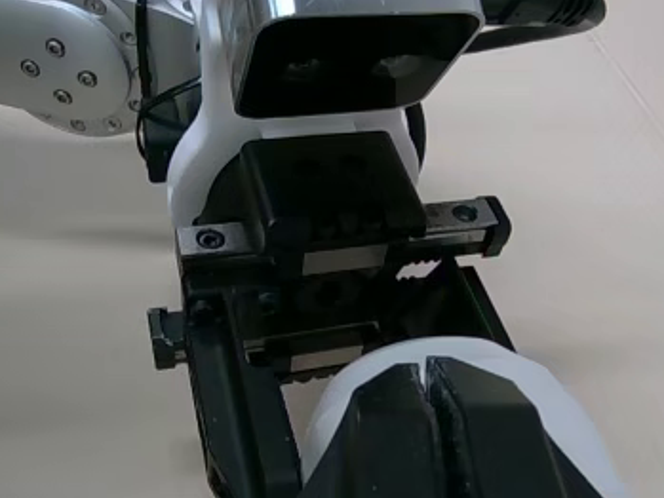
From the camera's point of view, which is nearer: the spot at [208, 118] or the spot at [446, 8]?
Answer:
spot at [446, 8]
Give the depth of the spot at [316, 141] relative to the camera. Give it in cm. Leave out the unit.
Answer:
16.0
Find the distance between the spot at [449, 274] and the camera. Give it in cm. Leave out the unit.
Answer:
16.5
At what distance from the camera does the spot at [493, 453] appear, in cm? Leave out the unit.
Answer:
6.7
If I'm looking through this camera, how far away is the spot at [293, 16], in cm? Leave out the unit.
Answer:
11.5
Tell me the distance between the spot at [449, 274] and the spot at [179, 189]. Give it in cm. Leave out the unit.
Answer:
6.4
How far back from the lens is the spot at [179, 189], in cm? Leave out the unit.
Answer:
17.3
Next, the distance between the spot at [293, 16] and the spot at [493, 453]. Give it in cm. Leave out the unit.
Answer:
7.5
